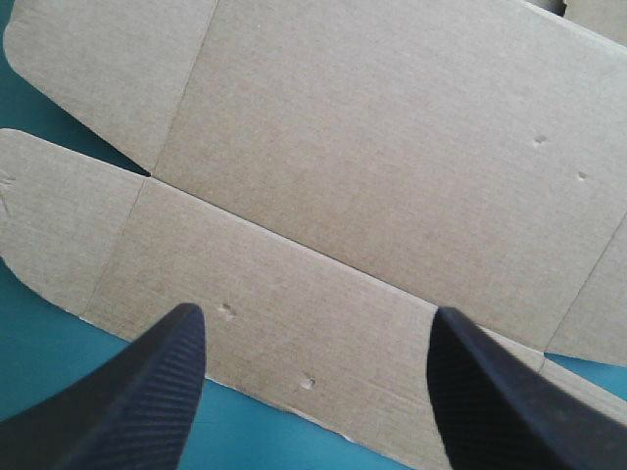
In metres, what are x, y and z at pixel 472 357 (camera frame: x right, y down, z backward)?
(0.031, 0.028, -0.094)

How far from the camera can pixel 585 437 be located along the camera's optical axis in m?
0.068

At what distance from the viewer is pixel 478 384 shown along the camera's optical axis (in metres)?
0.091

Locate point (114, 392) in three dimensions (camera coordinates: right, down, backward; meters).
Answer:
(-0.032, 0.029, -0.079)

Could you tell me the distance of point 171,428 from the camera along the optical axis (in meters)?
0.099

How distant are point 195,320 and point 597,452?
8.0 centimetres

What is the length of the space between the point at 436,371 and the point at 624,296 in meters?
0.212

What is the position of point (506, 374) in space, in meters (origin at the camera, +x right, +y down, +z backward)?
(0.035, 0.029, -0.087)

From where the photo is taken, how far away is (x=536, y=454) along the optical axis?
6.9cm

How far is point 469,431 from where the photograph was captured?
9.6 centimetres

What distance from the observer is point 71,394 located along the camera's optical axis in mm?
79

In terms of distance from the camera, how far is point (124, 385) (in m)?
0.081

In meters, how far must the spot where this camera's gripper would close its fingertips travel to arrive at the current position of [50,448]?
0.070

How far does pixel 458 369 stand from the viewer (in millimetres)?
100

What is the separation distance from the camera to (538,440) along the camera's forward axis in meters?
0.069

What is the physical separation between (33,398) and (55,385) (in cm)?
1.2

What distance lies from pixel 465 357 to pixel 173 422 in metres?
0.061

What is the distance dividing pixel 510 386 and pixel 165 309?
215mm

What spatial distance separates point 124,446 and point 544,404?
66 millimetres
